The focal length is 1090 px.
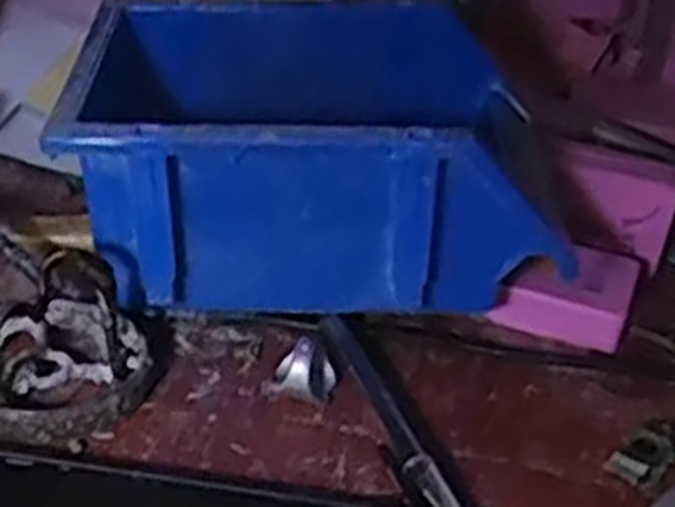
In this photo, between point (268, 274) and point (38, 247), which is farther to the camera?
point (38, 247)

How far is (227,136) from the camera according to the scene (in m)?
0.344

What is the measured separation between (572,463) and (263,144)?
0.148 m

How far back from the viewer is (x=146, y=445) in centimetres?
35.0

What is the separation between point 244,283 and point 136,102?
0.103 metres

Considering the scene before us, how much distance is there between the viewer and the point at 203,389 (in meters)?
0.377

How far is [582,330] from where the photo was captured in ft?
1.370

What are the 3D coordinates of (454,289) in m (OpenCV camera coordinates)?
(0.042, 0.013, 0.394)

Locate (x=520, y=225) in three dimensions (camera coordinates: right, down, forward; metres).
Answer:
(0.061, -0.009, 0.366)

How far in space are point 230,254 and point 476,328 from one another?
101 millimetres

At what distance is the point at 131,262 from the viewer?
14.94 inches

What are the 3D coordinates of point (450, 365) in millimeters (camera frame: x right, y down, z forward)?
(42, 41, 400)

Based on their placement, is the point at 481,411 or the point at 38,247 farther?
the point at 38,247

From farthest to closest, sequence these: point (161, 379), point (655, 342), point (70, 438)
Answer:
point (655, 342) → point (161, 379) → point (70, 438)

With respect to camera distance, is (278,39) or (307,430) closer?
(307,430)

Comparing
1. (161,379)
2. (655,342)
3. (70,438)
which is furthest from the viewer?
(655,342)

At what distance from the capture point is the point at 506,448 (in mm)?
366

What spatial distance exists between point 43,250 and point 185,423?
11.6cm

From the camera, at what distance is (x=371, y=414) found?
1.202 feet

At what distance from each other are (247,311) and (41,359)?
0.078 meters

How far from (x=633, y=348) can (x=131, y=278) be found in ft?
0.630

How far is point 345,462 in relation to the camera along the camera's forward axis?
352 mm

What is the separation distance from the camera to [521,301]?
419 millimetres
